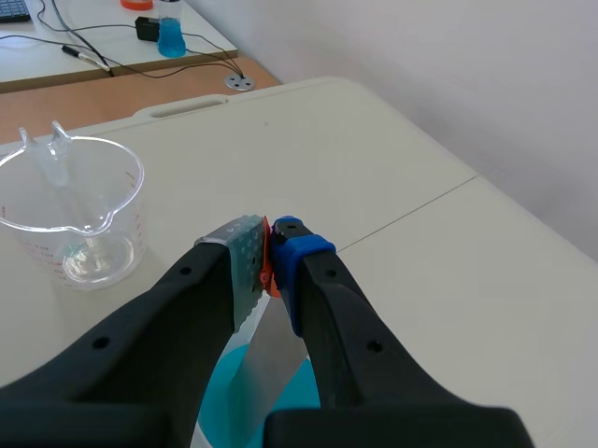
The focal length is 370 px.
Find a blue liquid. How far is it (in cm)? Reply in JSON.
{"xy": [171, 44], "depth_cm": 90.1}
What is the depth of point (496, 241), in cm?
38.9
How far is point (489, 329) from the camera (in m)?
0.317
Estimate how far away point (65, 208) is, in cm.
28.4
